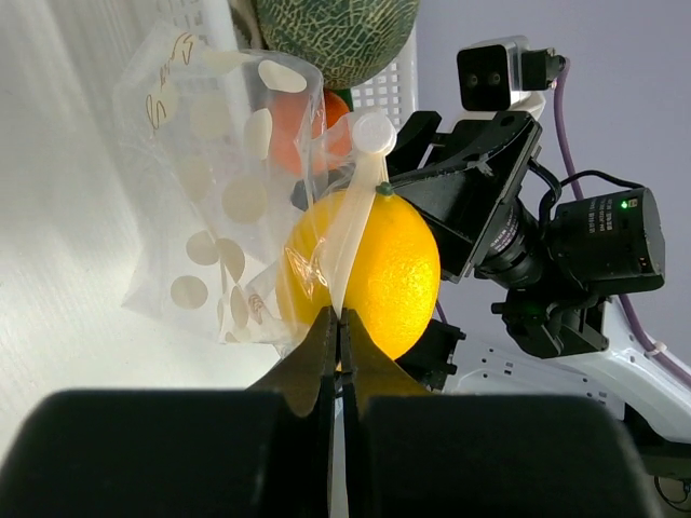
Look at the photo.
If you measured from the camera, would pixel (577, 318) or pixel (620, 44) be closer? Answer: pixel (577, 318)
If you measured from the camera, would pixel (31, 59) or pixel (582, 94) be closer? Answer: pixel (31, 59)
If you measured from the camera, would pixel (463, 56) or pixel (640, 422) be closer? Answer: pixel (463, 56)
